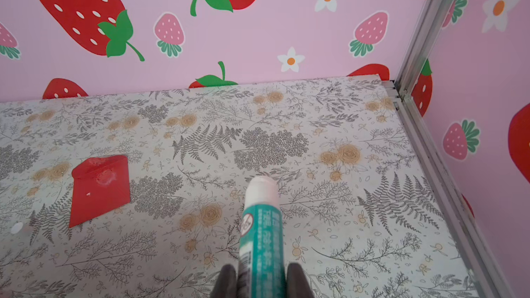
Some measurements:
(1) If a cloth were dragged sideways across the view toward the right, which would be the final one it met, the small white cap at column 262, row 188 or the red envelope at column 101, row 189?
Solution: The small white cap.
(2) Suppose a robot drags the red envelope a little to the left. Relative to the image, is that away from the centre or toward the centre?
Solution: Away from the centre.
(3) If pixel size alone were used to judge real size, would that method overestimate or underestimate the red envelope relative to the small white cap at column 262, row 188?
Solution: Underestimate.
